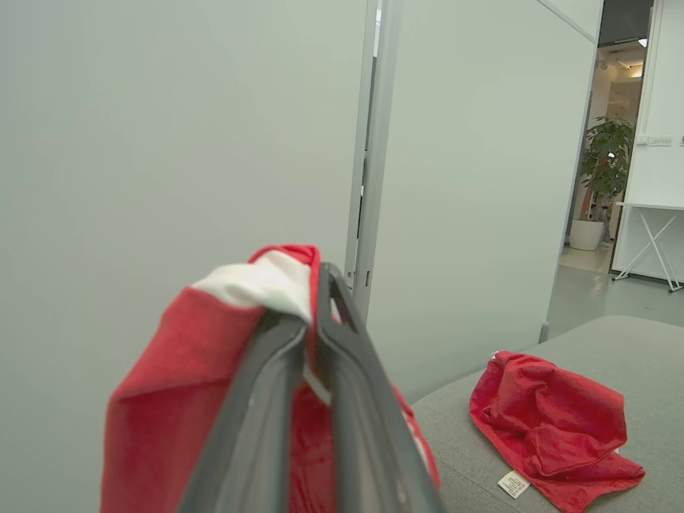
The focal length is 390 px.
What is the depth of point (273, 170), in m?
0.661
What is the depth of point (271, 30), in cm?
60.0
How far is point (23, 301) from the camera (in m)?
0.484
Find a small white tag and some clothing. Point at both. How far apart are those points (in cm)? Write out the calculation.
Small white tag: pixel (513, 482), depth: about 45.4 cm
Clothing: pixel (548, 415), depth: about 47.3 cm
Difference in the image plane: about 9.1 cm
Depth difference = 47.3 - 45.4 = 1.9 cm
Total distance = sqrt(difference in the image plane^2 + depth difference^2) = sqrt(9.1^2 + 1.9^2) = 9.3 cm
